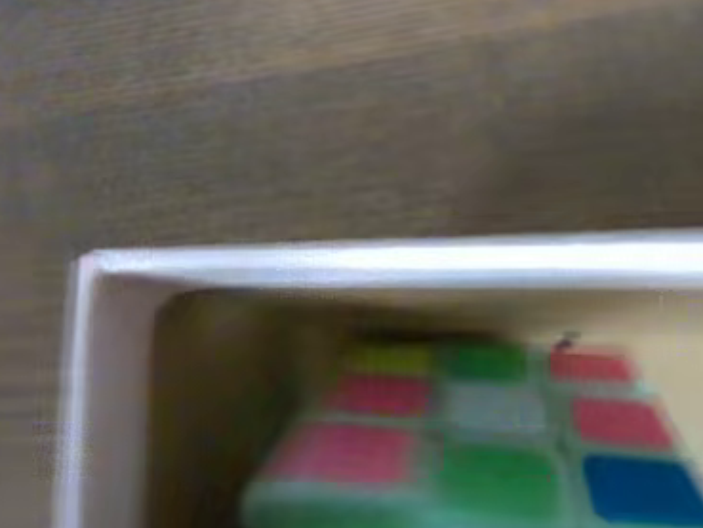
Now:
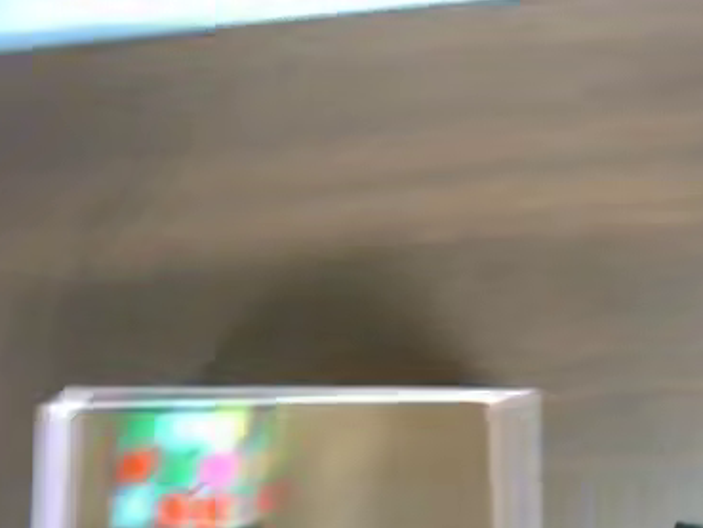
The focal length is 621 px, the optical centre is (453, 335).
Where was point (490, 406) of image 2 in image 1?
out of view
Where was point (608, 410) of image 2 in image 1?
out of view
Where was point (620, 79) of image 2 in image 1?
out of view
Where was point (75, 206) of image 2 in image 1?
out of view
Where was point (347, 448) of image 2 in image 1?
out of view
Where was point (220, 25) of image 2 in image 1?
out of view
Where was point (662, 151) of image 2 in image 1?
out of view
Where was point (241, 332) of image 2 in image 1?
[505, 170]
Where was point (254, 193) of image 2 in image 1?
out of view
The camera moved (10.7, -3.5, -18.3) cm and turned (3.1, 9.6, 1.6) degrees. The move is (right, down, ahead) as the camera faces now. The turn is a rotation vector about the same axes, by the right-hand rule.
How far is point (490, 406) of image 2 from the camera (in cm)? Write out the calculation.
Match in image 1: out of view, so can't triangulate
Depth ≈ 34.5 cm
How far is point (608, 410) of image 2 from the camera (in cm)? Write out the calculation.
Match in image 1: out of view, so can't triangulate
Depth ≈ 34.3 cm
